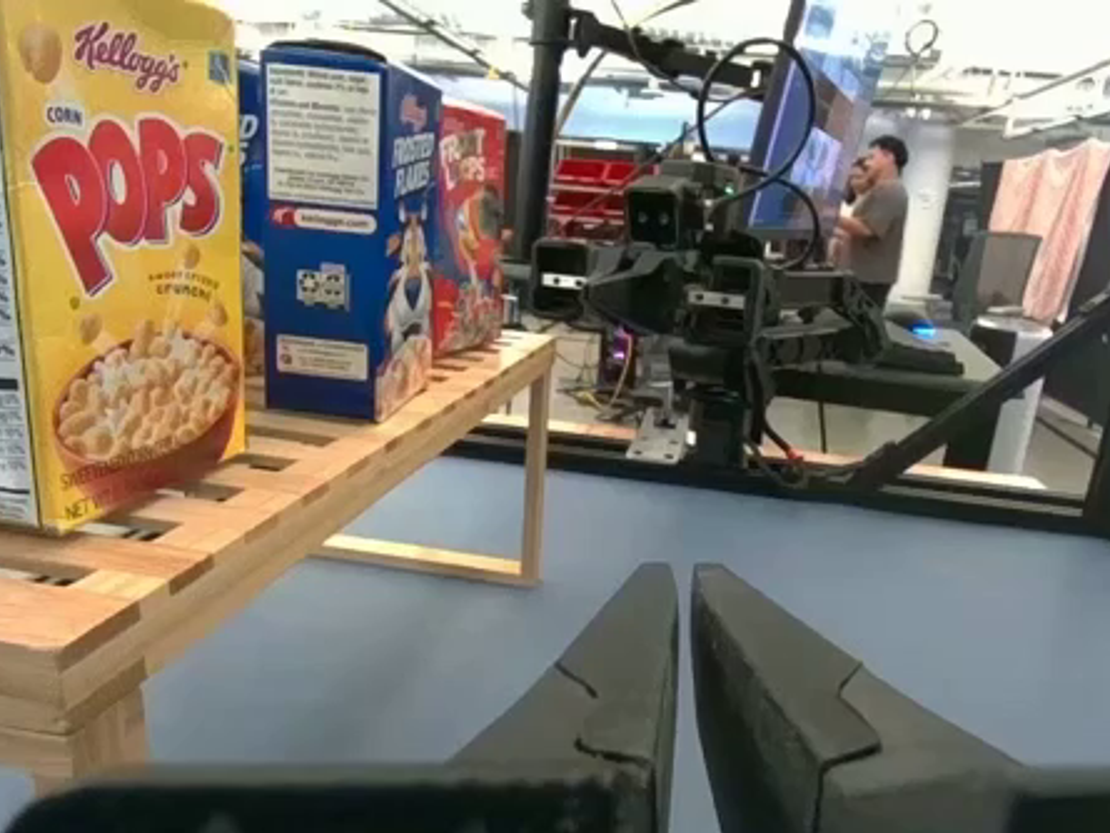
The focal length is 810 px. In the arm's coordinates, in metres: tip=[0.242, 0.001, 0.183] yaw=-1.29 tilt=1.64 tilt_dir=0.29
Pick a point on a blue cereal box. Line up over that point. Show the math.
Blue cereal box: pixel (350, 108)
Spot straight below the gripper: below the picture
Offset right in the picture ≈ -0.101 m
Offset up in the picture ≈ 0.174 m
Picture right, in the arm's axes = (cos(yaw), sin(yaw)) = (cos(-1.29), sin(-1.29)) = (0.277, -0.961)
Picture up, in the arm's axes = (-sin(yaw), cos(yaw)) = (0.961, 0.277)
Move = offset right · picture right + offset up · picture up = -0.101 · (0.277, -0.961) + 0.174 · (0.961, 0.277) = (0.139, 0.145) m
Target = tip + move = (0.242, 0.001) + (0.139, 0.145) = (0.381, 0.146) m
Distance to move = √(0.139² + 0.145²) = 0.201 m
Already lined up (within 0.02 m)? 0.201 ≥ 0.02, so no
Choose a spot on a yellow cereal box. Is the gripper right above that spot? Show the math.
Yellow cereal box: pixel (41, 110)
Spot straight below the gripper: below the picture
Offset right in the picture ≈ -0.126 m
Offset up in the picture ≈ 0.067 m
Picture right, in the arm's axes = (cos(yaw), sin(yaw)) = (cos(-1.29), sin(-1.29)) = (0.277, -0.961)
Picture up, in the arm's axes = (-sin(yaw), cos(yaw)) = (0.961, 0.277)
Move = offset right · picture right + offset up · picture up = -0.126 · (0.277, -0.961) + 0.067 · (0.961, 0.277) = (0.029, 0.140) m
Target = tip + move = (0.242, 0.001) + (0.029, 0.140) = (0.271, 0.141) m
Distance to move = √(0.029² + 0.140²) = 0.143 m
Lined up (within 0.02 m)? 0.143 ≥ 0.02, so no
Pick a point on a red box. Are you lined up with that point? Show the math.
Red box: pixel (467, 278)
Spot straight below the gripper: below the picture
Offset right in the picture ≈ -0.081 m
Offset up in the picture ≈ 0.295 m
Picture right, in the arm's axes = (cos(yaw), sin(yaw)) = (cos(-1.29), sin(-1.29)) = (0.277, -0.961)
Picture up, in the arm's axes = (-sin(yaw), cos(yaw)) = (0.961, 0.277)
Move = offset right · picture right + offset up · picture up = -0.081 · (0.277, -0.961) + 0.295 · (0.961, 0.277) = (0.261, 0.160) m
Target = tip + move = (0.242, 0.001) + (0.261, 0.160) = (0.503, 0.161) m
Distance to move = √(0.261² + 0.160²) = 0.306 m
Lined up (within 0.02 m)? 0.306 ≥ 0.02, so no
